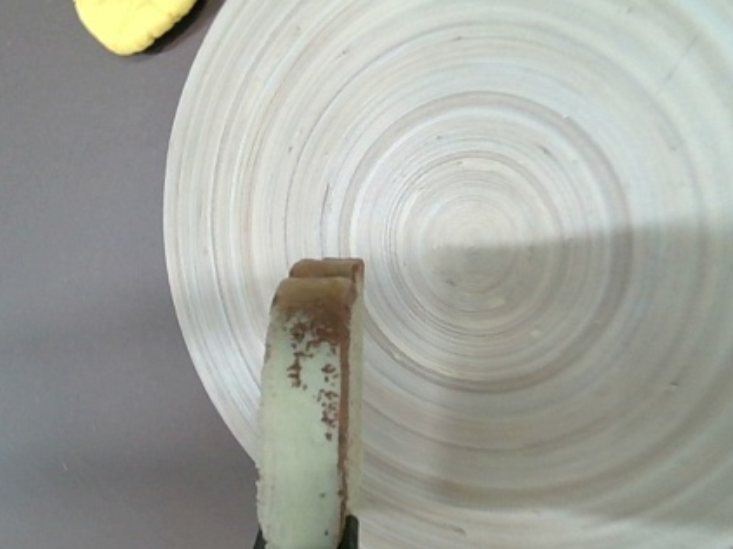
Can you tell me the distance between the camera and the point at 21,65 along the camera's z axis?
1.390 feet

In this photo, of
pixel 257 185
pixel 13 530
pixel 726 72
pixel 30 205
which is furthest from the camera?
pixel 13 530

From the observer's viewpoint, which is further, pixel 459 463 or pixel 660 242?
pixel 459 463

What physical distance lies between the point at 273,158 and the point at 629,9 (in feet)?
0.532

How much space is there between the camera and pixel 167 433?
0.415m

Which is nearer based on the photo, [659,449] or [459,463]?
[659,449]

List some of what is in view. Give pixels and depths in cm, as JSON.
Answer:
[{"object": "plate", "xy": [574, 237], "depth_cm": 27.7}, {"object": "toast", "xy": [310, 412], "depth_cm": 12.1}]

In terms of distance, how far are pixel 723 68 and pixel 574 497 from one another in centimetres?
17.6

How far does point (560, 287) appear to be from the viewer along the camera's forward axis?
28.8 centimetres

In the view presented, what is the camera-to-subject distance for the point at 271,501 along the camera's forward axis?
125mm

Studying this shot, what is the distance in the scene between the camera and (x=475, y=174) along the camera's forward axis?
0.953ft

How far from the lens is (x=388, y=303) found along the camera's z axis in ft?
1.051

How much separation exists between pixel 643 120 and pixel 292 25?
0.151 m

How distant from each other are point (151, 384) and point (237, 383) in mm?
103

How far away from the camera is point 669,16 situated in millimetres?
241

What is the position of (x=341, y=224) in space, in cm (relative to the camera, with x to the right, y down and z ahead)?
(-1.2, -2.3, 32.0)

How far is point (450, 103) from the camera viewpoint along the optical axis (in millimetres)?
288

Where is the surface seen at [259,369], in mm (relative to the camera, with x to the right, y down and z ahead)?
(-53, 47, 332)
